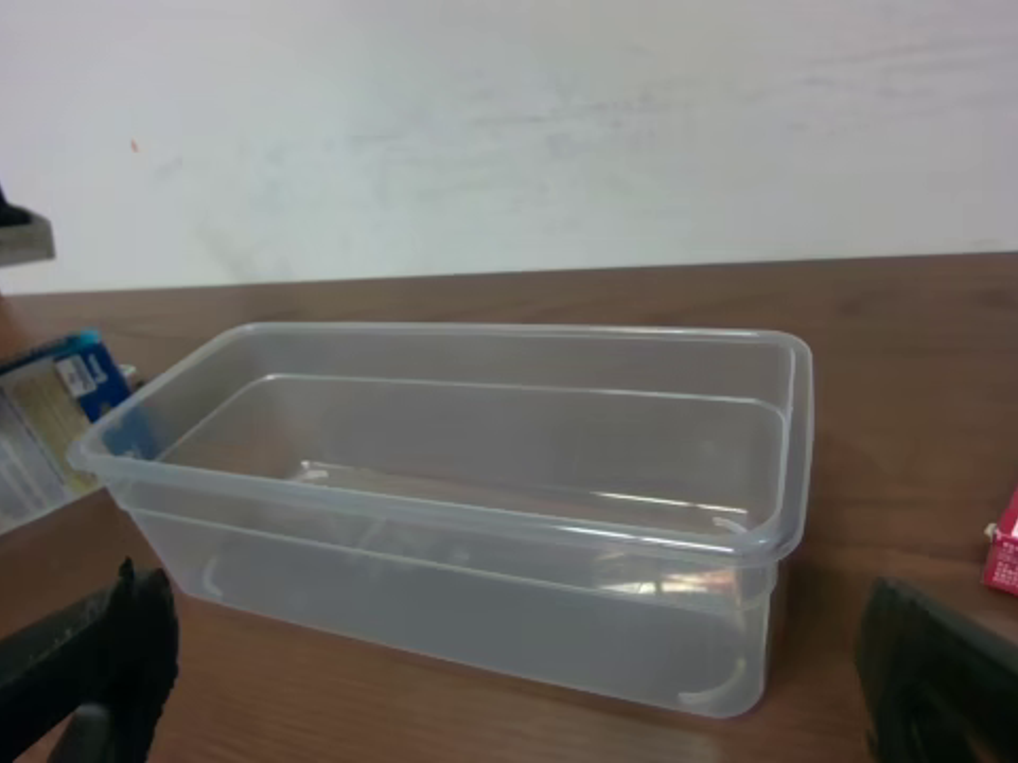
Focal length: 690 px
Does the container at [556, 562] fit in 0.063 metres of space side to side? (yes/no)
no
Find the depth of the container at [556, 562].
around 8.9 inches
